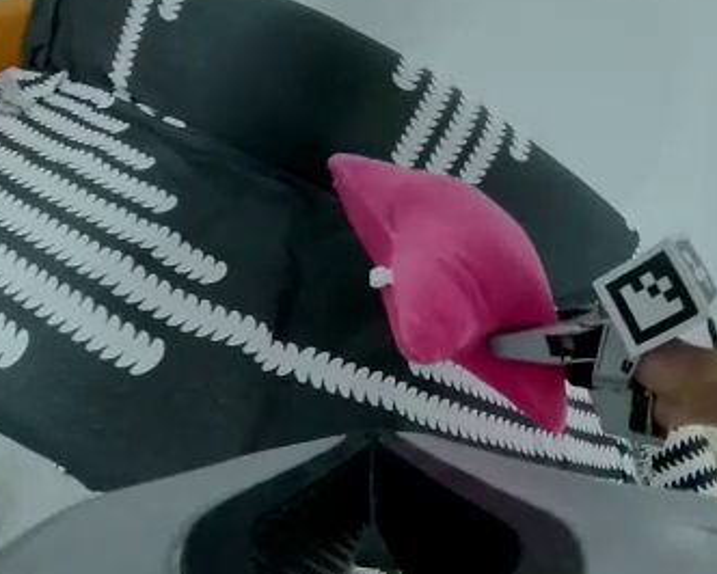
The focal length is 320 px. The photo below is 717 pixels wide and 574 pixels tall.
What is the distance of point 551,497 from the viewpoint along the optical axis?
0.060 meters

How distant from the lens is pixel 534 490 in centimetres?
6.4

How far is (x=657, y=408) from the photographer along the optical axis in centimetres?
20.1

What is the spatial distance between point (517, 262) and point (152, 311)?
0.383m

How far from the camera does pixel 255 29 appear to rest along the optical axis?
0.478 metres

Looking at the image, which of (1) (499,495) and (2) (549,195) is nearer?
(1) (499,495)

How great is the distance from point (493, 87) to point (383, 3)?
0.931 feet

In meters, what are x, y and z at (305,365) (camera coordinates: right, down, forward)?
(-0.064, 0.095, 0.384)

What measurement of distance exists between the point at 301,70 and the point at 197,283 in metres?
0.422

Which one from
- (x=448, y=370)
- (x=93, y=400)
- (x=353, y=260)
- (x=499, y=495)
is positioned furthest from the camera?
(x=353, y=260)

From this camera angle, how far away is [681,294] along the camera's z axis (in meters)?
0.163

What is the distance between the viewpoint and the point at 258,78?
0.525 metres

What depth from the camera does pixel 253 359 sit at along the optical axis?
1.176 feet

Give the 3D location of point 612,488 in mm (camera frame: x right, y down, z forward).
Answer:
(60, 50, 58)

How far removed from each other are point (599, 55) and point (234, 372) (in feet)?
2.996

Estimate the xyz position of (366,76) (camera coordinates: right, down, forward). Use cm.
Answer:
(1.0, -38.1, 52.4)

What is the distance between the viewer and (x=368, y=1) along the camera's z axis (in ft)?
1.664

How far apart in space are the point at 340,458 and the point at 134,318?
329 millimetres

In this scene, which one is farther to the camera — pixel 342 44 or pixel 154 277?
pixel 342 44

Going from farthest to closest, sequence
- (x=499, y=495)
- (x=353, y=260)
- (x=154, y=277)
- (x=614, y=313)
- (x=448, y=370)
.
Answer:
(x=353, y=260)
(x=448, y=370)
(x=154, y=277)
(x=614, y=313)
(x=499, y=495)

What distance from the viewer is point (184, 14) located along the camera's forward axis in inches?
17.82

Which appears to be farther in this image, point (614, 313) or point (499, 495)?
point (614, 313)

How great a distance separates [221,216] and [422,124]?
396 mm
